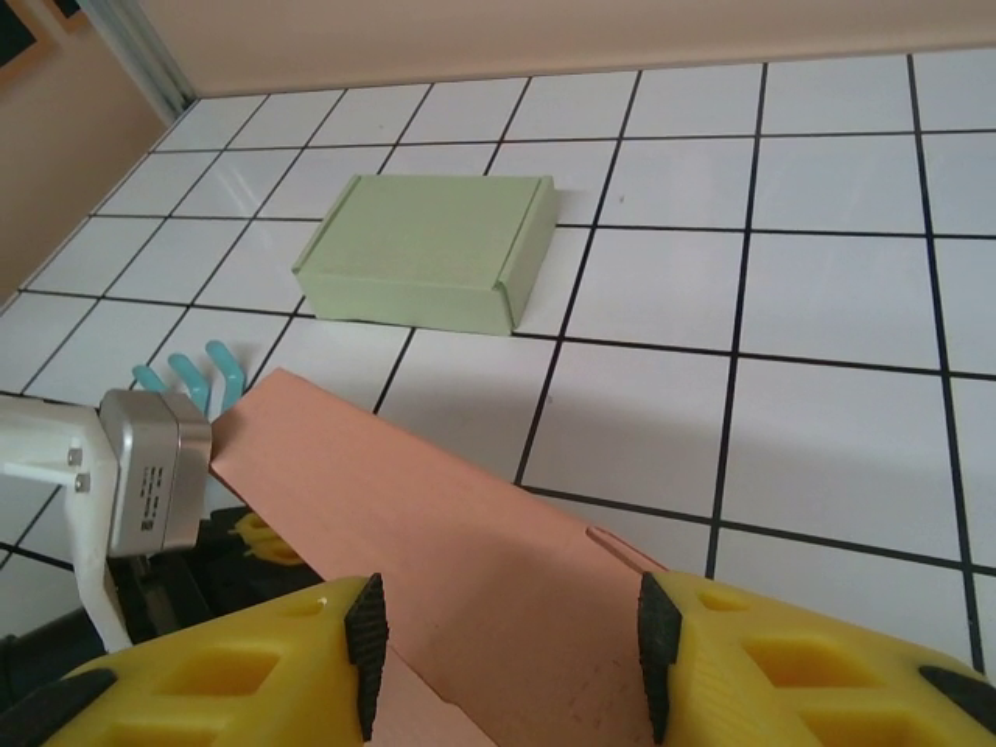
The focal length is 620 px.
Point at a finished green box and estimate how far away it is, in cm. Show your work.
Position in the image: (441, 252)
Endpoints: (301, 255), (543, 255)
Size in the image = 543 - 301 = 242 px
Actual size ≈ 16.2 cm
Distance = focal length · actual size / size in the image = 620 · 16.2 / 242 = 41.5 cm
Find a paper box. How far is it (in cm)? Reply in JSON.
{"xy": [514, 595], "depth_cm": 11.6}
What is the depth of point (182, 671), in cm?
6.5
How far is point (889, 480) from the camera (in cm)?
28.0
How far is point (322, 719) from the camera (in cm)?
6.6
